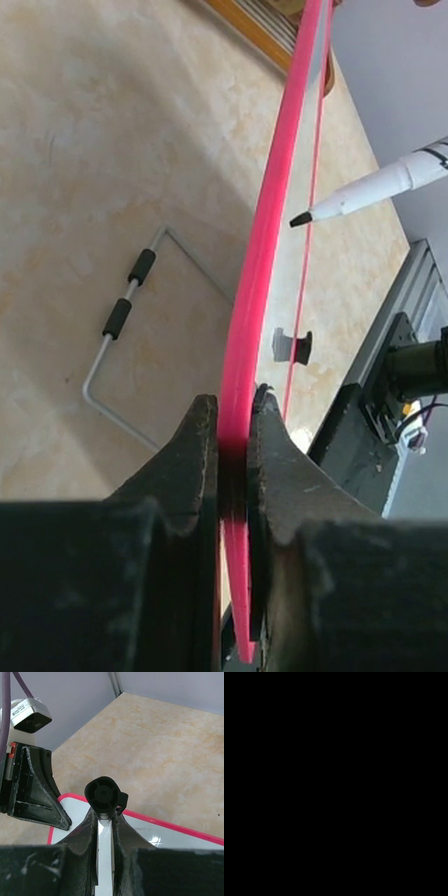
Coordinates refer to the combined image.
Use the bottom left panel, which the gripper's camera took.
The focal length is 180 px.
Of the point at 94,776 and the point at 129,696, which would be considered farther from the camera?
the point at 129,696

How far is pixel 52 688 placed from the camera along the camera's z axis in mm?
609

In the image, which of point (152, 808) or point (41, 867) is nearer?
point (41, 867)

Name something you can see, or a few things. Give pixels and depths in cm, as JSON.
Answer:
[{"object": "board", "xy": [181, 837], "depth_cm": 19.6}]

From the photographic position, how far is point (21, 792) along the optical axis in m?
0.255

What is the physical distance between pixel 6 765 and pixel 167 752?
395 millimetres

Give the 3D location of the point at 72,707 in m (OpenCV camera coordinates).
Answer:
(-0.150, -0.287, 0.688)

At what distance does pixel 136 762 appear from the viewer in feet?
1.683

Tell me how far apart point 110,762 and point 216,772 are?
27.8cm

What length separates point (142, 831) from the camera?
0.686 ft

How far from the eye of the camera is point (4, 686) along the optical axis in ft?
0.553

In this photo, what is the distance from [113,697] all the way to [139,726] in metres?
0.288

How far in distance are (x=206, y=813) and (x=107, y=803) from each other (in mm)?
359

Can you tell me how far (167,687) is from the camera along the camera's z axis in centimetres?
60.7

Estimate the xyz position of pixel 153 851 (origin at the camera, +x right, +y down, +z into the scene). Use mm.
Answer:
(8, 13, 34)

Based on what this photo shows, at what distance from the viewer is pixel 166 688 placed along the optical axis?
24.02 inches

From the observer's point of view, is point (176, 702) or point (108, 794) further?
point (176, 702)

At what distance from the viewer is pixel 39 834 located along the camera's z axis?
468 millimetres
